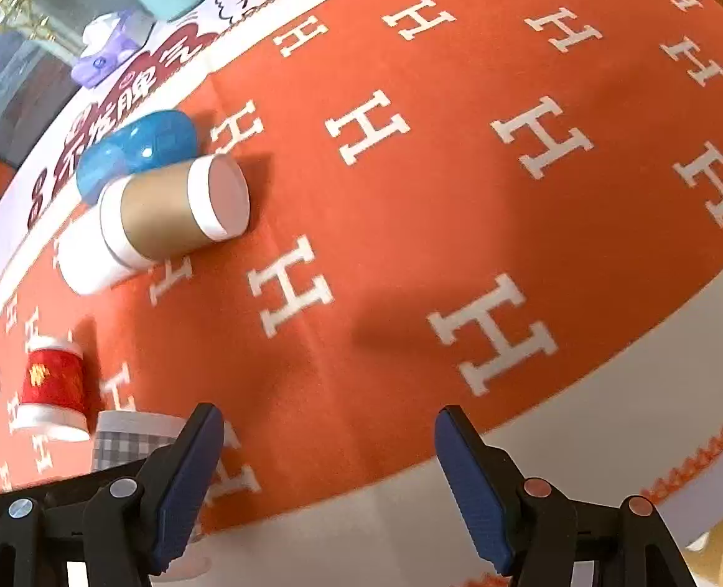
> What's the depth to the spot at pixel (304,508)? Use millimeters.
approximately 186 millimeters
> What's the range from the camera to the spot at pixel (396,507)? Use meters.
approximately 0.171 meters
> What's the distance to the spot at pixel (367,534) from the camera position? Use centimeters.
approximately 17.1 centimeters
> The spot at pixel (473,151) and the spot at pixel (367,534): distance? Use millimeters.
approximately 221 millimeters
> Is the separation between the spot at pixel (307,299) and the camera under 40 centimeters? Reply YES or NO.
YES
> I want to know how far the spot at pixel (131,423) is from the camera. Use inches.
approximately 6.4 inches
